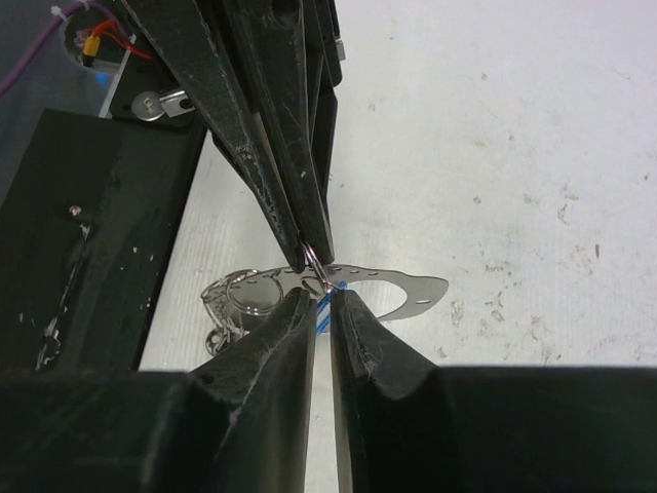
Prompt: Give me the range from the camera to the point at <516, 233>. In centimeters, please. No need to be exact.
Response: About 37 centimeters

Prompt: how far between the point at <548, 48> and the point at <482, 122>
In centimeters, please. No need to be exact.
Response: About 13 centimeters

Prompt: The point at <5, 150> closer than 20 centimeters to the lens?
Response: No

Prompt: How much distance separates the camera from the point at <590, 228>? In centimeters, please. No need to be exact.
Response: About 38 centimeters

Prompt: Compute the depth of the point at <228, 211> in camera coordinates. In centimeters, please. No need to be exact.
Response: About 36 centimeters

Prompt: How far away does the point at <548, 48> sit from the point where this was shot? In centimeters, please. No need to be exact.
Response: About 45 centimeters

